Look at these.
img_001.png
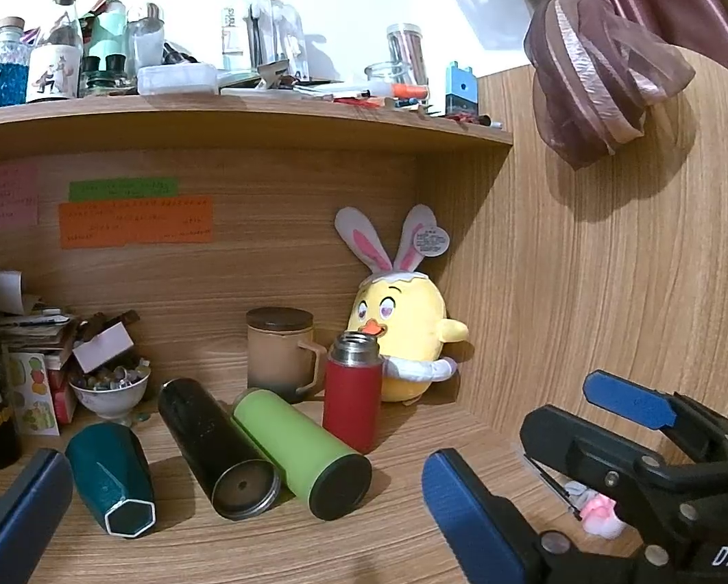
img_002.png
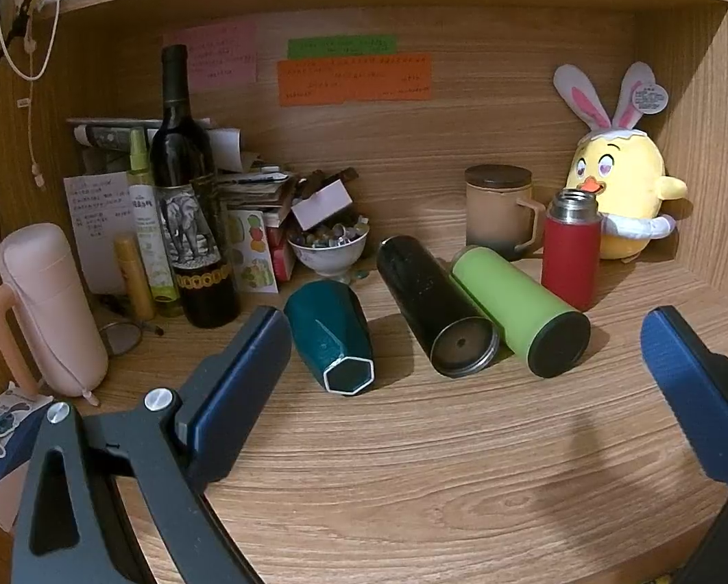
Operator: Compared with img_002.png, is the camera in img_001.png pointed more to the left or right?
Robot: Right.
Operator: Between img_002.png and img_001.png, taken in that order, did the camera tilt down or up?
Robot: Up.
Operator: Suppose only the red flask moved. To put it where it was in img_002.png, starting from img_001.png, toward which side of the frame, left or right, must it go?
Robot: Right.
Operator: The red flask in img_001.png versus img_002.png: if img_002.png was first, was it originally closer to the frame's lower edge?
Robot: No.
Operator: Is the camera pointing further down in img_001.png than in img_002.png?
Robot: No.
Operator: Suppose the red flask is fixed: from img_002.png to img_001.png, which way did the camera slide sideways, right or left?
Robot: Right.
